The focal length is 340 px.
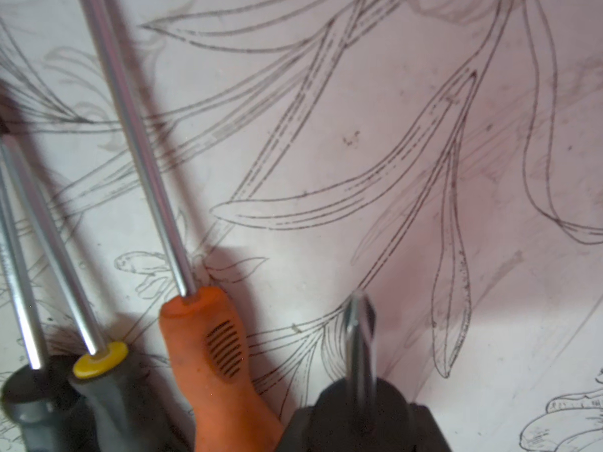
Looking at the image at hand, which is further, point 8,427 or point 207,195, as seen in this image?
point 8,427

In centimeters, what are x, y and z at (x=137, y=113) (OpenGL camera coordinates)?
(-3.9, 2.6, -9.2)

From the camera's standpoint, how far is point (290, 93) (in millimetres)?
88

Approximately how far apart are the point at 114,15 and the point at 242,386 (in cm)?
9.8

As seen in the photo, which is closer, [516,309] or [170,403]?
[516,309]

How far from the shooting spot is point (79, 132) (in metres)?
0.103

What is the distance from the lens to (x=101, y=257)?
11.8cm

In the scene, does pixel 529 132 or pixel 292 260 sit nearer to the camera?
pixel 529 132

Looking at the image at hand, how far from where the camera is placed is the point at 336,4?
7.9 centimetres

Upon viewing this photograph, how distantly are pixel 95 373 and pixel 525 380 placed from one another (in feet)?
0.477

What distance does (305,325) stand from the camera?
0.379 ft

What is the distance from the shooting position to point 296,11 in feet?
0.267

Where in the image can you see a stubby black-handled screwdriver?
[360, 424]

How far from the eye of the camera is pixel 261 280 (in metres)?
0.111

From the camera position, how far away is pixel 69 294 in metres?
0.114

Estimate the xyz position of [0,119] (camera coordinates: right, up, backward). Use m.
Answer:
(-0.074, 0.025, -0.100)

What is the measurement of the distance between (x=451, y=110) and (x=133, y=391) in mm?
130

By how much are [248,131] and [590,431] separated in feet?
0.540
